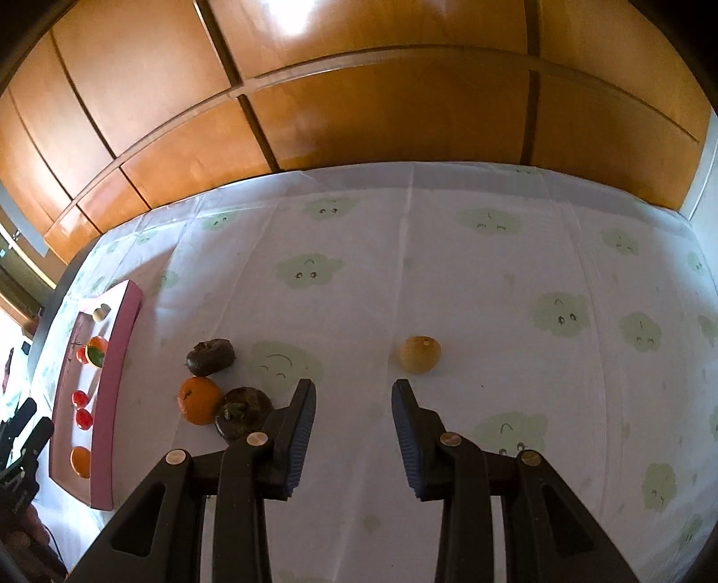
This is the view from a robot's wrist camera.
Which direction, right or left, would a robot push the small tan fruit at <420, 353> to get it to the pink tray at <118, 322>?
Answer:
left
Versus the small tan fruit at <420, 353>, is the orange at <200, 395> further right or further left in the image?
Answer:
left
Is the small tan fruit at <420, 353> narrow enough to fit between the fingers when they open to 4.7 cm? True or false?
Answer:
true
